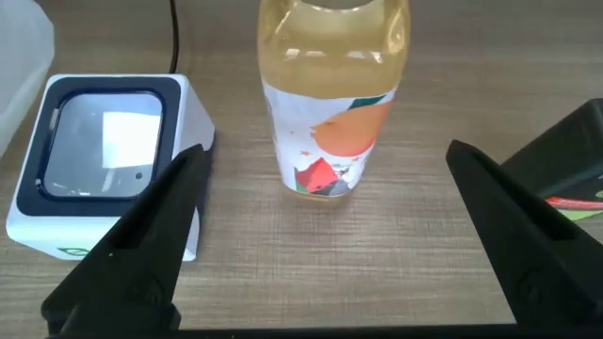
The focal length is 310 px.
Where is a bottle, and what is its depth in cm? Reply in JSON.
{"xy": [334, 42], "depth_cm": 11.5}
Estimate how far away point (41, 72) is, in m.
0.239
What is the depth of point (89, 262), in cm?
6.9
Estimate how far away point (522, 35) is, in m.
0.314
